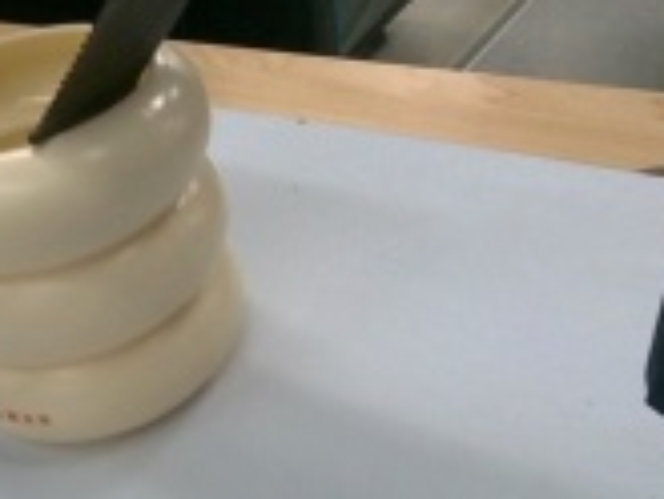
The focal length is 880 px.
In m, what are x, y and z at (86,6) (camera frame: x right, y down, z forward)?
(-0.428, -0.428, 1.478)

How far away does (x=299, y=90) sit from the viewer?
471 mm

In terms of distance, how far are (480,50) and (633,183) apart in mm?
1733

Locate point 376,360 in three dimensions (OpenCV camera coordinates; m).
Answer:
(0.012, 0.034, 0.280)

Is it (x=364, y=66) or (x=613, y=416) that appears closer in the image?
(x=613, y=416)

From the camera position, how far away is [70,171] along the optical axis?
0.671 ft

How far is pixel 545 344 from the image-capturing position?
0.926ft

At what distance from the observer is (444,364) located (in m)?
0.277

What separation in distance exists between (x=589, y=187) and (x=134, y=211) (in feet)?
0.629

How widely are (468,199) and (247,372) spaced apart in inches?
4.61

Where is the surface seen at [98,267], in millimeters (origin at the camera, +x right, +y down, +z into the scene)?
(-61, 5, 222)

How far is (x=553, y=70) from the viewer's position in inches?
74.76

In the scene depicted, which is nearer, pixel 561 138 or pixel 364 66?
pixel 561 138

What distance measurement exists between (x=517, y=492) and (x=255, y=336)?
9.6cm

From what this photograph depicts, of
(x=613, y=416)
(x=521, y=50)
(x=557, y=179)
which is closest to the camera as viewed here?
(x=613, y=416)

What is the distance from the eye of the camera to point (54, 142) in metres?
0.205

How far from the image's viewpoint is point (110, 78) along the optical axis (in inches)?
8.37

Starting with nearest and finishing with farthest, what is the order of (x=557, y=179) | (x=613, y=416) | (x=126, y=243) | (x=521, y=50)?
(x=126, y=243) < (x=613, y=416) < (x=557, y=179) < (x=521, y=50)

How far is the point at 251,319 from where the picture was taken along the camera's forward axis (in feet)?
0.982

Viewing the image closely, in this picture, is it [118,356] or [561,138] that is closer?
[118,356]

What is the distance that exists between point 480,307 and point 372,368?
0.044m

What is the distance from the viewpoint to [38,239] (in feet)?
0.677

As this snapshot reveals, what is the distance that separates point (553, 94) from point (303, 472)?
26.4 cm
